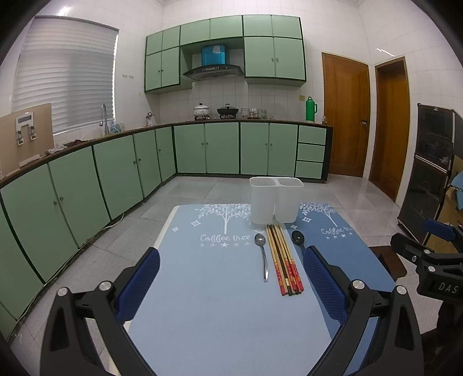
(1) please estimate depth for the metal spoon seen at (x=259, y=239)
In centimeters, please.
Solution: 44.0 cm
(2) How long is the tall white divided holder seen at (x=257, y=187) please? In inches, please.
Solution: 5.5 in
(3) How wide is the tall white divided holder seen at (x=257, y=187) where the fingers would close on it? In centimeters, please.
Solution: 6.9 cm
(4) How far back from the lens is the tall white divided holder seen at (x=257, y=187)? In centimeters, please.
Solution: 46.3 cm
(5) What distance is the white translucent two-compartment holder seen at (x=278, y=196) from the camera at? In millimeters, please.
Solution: 477 mm
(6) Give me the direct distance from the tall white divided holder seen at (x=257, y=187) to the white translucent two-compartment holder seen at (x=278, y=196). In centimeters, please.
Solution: 6.7 cm
